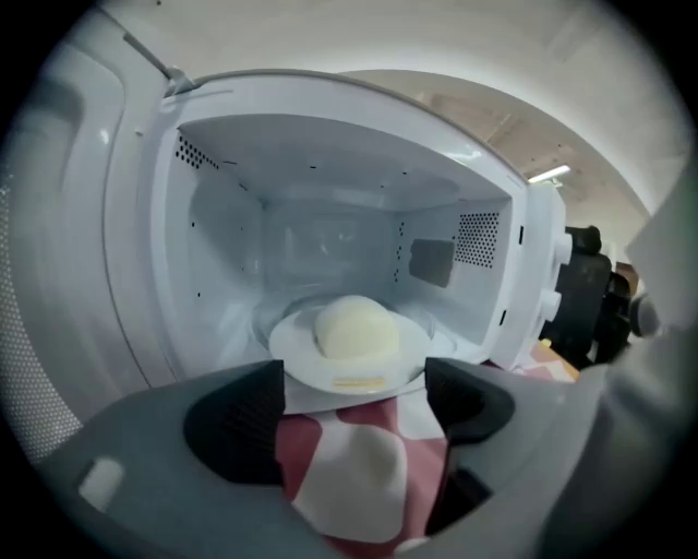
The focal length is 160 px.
**Question:** Taking the surface at (260,144) as the reference, how far behind it is the surface at (485,224) in depth (mm)? Digits only.
**Answer:** 73

**Question:** What's farther from the viewpoint: the surface at (217,292) or the surface at (400,241)?
**Answer:** surface at (400,241)

**Question:** The surface at (485,224) to the surface at (400,241), how far (mm)? Digits only.
**Answer:** 196

**Question:** Order the surface at (257,157) and the surface at (333,253) by distance to the camera: which is closest?
**Answer:** surface at (257,157)

